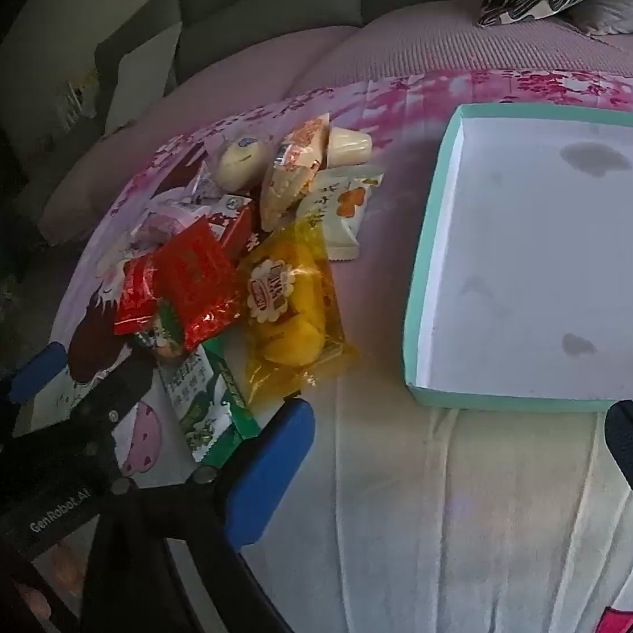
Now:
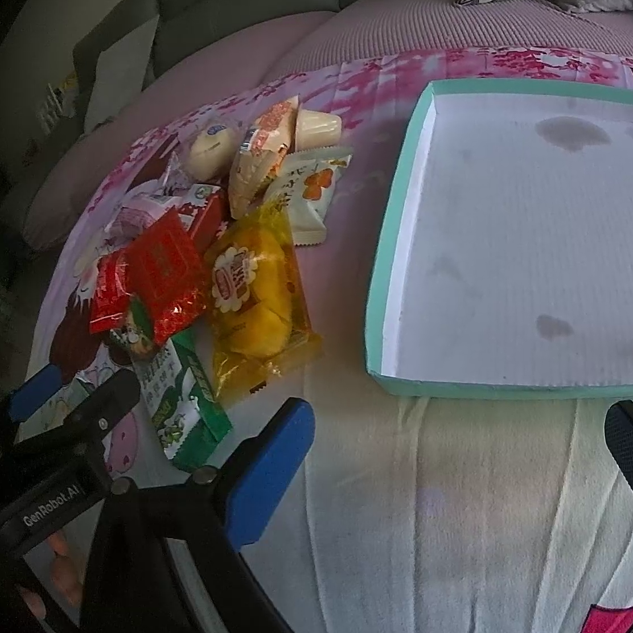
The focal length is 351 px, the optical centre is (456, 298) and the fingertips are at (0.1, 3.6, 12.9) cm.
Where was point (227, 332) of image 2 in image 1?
[264, 341]
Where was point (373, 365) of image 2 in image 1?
[410, 377]
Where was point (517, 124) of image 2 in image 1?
[542, 148]
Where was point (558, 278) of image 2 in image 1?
[582, 299]
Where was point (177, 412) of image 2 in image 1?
[207, 417]
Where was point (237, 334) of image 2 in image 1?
[274, 344]
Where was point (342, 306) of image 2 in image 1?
[378, 320]
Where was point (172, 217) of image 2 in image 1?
[203, 226]
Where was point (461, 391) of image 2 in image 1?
[490, 403]
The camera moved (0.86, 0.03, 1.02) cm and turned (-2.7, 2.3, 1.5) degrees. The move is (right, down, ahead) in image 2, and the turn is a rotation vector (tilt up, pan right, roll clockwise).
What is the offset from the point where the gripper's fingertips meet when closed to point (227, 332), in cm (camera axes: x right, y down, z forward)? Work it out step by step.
In image 1: (264, 341)
Lens distortion: too large to triangulate
Depth by eye: about 15.0 cm
Right of the camera: about -11.6 cm
Down from the camera: about 1.7 cm
From the fingertips = (right, down, depth) - fingertips = (-11.6, 1.7, 15.0) - (0.1, 3.6, 12.9) = (-11.7, -1.9, 2.1) cm
Would the fingertips close on that exact spot? no
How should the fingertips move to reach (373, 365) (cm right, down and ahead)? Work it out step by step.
In image 1: (410, 377)
Lens distortion: small
Without the rotation = (410, 377) rotated by (2.7, -2.3, -1.5) degrees = (398, 362)
Parallax in x = 398 - 373 = 25 px
Pixels from centre = 398 - 456 = -58 px
Depth = (focal length * move right - pixels from centre * move ahead) / parallax = (351 * 0.86 - (-58) * 1.02) / 25 = (301.86 - (-59.16)) / 25 = 361.02 / 25 = 14.4 cm
Right of the camera = (x - centre x) * depth / focal length = (373 - 456) * 14.4 / 351 = -3.4 cm
Down from the camera = (y - centre y) * depth / focal length = (365 - 298) * 14.4 / 351 = 2.7 cm
From the fingertips = (right, down, depth) - fingertips = (-3.4, 2.7, 14.4) - (0.1, 3.6, 12.9) = (-3.5, -0.9, 1.5) cm
Would the fingertips close on that exact spot? no
